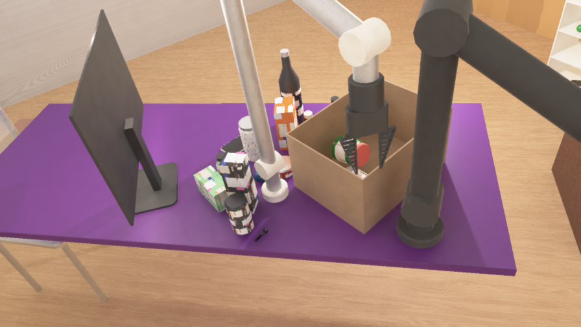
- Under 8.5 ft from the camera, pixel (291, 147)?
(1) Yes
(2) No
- 1
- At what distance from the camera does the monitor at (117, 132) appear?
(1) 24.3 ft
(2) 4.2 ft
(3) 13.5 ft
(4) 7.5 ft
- 2
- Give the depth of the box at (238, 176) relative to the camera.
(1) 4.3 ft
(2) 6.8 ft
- 1
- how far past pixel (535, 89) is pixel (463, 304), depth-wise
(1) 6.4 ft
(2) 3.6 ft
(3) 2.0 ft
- 2
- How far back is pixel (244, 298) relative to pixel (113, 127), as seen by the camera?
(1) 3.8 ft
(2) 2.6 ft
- 2
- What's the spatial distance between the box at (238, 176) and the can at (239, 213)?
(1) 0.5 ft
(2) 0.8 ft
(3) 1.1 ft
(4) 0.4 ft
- 4
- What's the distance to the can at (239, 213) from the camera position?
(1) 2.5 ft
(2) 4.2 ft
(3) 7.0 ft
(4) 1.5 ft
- 2
